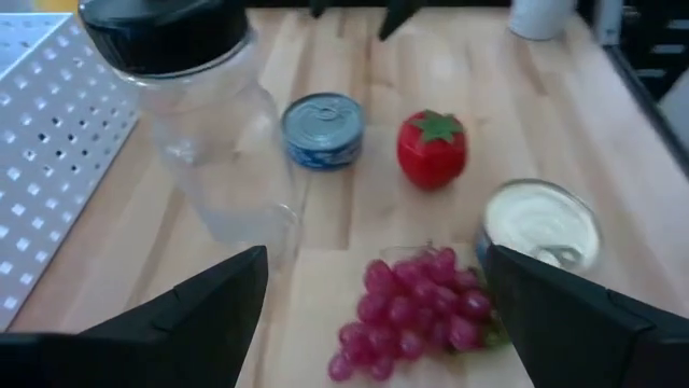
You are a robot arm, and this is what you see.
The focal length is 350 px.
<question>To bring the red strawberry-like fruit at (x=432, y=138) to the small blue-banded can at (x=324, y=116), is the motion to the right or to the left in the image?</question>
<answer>left</answer>
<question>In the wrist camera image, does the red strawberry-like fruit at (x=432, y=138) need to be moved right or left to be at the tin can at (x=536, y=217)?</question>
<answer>right</answer>
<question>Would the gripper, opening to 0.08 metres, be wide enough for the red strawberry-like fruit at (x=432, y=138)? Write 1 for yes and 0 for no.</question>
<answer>1</answer>
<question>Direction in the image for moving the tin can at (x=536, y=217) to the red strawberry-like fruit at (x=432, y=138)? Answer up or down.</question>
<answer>up</answer>
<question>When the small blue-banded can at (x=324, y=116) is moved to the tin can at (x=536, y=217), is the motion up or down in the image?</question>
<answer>down</answer>
